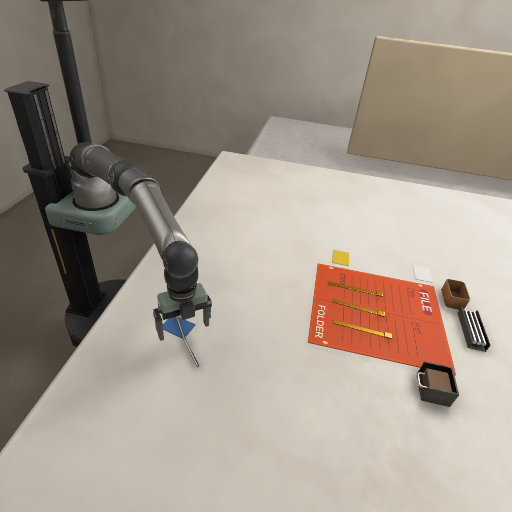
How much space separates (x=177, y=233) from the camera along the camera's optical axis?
32.71 inches

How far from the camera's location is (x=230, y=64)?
127.69 inches

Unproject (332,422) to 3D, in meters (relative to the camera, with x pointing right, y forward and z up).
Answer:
(0.177, 0.861, -0.386)

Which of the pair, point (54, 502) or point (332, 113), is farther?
point (332, 113)

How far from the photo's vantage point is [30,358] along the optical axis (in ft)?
5.947

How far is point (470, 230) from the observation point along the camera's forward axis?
5.178 feet

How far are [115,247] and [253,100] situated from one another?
185.9 cm

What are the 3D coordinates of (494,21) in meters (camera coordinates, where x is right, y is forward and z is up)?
(1.733, 2.698, 1.704)

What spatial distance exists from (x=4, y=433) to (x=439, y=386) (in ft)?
5.457

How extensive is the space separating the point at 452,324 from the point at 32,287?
7.145ft

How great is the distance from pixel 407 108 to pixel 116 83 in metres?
2.757

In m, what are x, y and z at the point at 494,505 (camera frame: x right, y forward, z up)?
(0.483, 0.752, -0.505)

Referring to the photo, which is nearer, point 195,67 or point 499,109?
point 499,109

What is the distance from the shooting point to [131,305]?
42.83 inches

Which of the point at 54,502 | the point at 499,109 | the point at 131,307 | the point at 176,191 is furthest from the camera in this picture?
the point at 176,191

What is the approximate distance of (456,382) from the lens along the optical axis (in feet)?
3.199

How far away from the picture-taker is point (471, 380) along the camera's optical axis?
3.228 ft

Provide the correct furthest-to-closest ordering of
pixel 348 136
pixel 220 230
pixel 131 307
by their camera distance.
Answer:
pixel 348 136 > pixel 220 230 > pixel 131 307

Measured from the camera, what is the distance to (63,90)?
3.103 metres

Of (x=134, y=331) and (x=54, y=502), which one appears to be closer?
(x=54, y=502)

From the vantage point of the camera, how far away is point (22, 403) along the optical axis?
1.636m

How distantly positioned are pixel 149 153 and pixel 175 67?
2.766 ft

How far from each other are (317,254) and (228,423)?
27.77 inches
